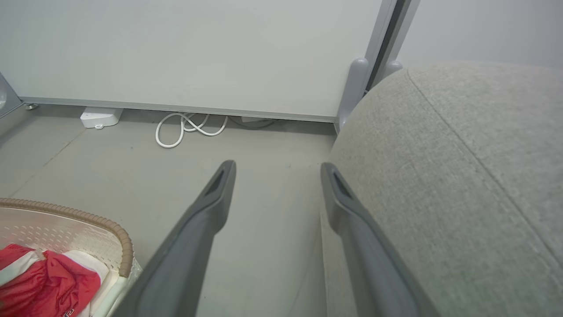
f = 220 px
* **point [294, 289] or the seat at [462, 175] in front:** seat at [462, 175]
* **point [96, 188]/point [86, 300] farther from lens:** point [96, 188]
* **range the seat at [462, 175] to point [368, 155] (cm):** 8.1
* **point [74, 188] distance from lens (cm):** 46.7
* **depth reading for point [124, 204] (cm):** 44.9
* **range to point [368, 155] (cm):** 19.3
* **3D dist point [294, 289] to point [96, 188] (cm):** 47.7
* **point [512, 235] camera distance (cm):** 8.7
